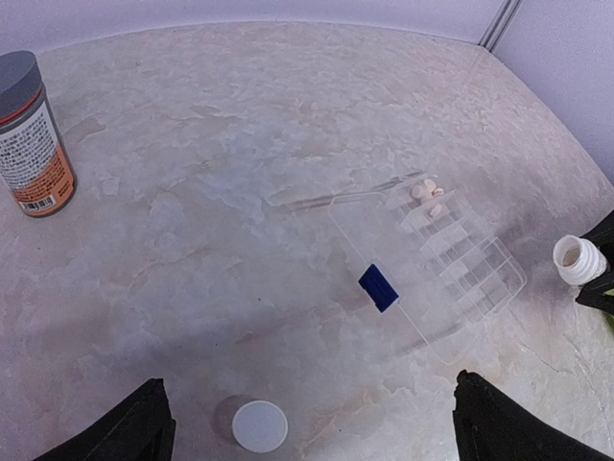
The z-distance from the camera to the tabletop at pixel 192,192 is 23.5cm.
The estimated depth of the white cap at pixel 260,425 from the camera is 15.3cm.
Seen from the camera, the point at 281,26 lies at a depth of 42.1cm.
The z-distance from the camera to the point at 596,240 is 19.3cm.
The depth of the point at 110,304 is 17.8cm.
The point at 522,298 appears at a camera distance of 25.2cm.
